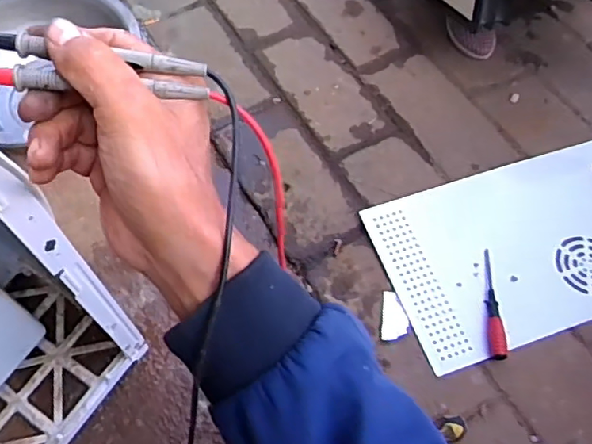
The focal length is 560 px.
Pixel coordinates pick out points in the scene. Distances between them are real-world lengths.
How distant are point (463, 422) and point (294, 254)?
1.114ft

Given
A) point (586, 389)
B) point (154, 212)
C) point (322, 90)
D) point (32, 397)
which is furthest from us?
point (322, 90)

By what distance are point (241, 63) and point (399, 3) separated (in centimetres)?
42.3

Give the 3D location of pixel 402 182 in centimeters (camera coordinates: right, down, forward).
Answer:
(18.5, -6.8, 97.7)

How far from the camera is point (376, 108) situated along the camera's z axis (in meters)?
1.084

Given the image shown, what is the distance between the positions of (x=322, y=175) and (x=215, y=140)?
20.2 cm

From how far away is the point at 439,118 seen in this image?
1.106 m

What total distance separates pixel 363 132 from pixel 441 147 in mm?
150

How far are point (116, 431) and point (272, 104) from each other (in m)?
0.626

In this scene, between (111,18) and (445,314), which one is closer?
(445,314)

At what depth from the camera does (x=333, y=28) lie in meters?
1.196

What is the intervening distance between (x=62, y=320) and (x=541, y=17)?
4.273 ft

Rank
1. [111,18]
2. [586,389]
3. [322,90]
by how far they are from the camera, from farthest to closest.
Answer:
[322,90], [111,18], [586,389]

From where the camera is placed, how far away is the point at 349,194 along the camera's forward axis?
0.955 meters

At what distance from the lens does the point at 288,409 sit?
0.267m

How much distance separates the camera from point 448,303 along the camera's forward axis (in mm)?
856

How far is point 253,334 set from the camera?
0.271m

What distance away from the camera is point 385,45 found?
1.179m

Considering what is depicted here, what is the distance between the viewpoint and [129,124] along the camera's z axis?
0.824 ft

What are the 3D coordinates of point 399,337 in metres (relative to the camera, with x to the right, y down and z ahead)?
(0.150, 0.168, 0.823)

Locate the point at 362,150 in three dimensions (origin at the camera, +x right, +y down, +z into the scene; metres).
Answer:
(0.122, -0.131, 1.034)

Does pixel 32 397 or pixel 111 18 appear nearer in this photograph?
pixel 32 397

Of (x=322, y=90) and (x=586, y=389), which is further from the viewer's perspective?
(x=322, y=90)
